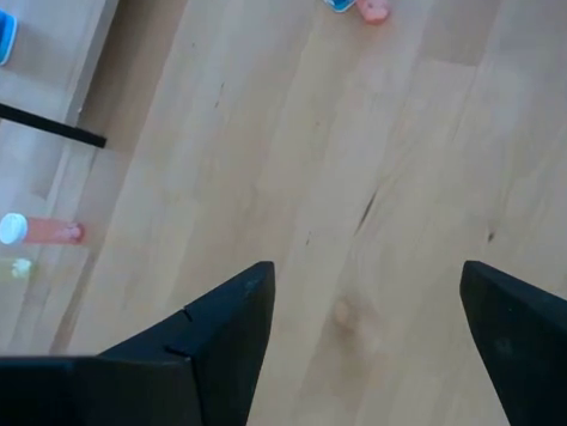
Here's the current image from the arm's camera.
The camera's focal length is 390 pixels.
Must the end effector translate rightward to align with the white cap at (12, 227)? no
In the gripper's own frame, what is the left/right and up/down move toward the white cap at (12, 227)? left 0.284 metres and down 0.068 metres
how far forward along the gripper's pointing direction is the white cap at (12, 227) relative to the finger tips 0.210 metres
